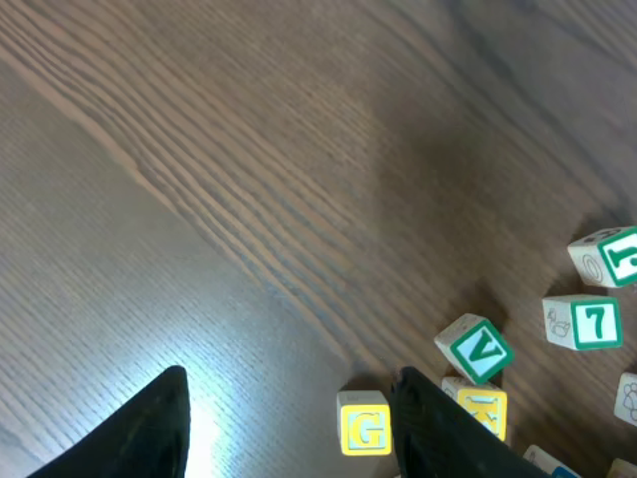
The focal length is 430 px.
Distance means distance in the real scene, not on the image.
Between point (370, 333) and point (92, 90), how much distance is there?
0.860 ft

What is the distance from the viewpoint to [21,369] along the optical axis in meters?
0.28

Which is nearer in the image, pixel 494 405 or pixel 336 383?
pixel 494 405

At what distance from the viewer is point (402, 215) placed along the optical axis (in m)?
0.30

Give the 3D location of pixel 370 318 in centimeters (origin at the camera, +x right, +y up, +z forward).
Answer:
(3.5, -5.4, 29.7)

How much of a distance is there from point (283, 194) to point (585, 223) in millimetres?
209

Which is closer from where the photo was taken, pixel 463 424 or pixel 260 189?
pixel 463 424

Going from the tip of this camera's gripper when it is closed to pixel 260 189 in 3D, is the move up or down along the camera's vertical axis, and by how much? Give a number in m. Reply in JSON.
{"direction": "up", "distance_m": 0.068}

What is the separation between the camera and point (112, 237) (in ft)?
0.96

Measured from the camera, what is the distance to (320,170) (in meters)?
0.30

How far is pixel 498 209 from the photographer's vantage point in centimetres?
30.6

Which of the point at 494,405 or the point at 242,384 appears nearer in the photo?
the point at 494,405

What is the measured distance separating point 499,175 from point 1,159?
35.3 centimetres

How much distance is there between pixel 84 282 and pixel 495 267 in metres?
0.28

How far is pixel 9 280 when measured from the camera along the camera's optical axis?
0.29 meters

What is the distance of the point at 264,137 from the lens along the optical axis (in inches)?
11.87

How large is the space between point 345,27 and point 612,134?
201 mm

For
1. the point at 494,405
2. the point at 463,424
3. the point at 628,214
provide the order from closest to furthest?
the point at 463,424 → the point at 494,405 → the point at 628,214

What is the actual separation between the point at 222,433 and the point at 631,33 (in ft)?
1.31

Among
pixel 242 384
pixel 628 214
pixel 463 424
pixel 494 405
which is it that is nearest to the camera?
pixel 463 424

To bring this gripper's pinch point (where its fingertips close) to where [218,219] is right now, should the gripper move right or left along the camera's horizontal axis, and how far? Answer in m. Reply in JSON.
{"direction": "left", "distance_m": 0.062}

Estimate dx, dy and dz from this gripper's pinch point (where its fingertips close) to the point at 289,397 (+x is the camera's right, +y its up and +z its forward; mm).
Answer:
(-12, -74, 196)

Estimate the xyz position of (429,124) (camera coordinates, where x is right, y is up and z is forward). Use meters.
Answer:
(0.077, 0.080, 0.308)

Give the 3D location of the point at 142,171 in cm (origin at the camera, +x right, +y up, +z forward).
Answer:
(-12.5, 4.7, 29.6)

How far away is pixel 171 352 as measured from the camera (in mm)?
289

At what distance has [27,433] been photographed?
0.922 ft

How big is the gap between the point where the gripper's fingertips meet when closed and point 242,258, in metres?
0.21
